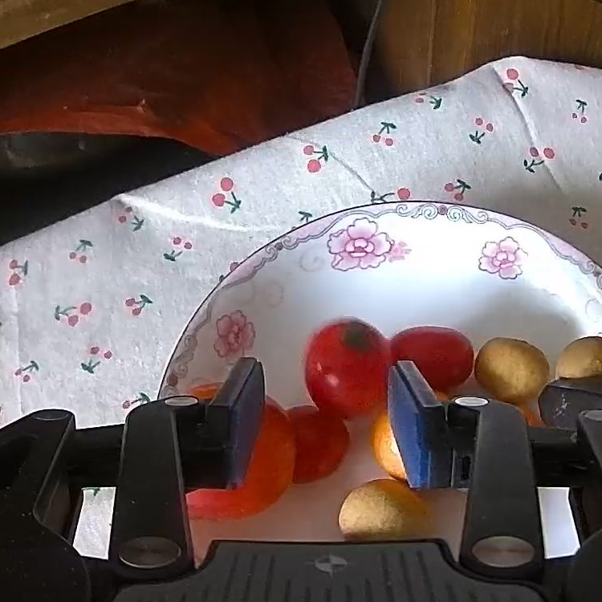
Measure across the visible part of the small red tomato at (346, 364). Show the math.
Actual size ≈ 3.5 cm
Edges: (346, 319), (346, 418)
Size in pixels = 418 − 319 = 99 px
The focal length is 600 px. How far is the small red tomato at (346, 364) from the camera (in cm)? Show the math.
Depth = focal length × actual size ÷ size in pixels = 600 × 3.5 ÷ 99 = 21.2 cm
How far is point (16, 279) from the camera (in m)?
0.27
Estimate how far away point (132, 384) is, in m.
0.24
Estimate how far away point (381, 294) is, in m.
0.25
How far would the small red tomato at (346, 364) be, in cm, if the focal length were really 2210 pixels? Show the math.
Depth = focal length × actual size ÷ size in pixels = 2210 × 3.5 ÷ 99 = 78.1 cm
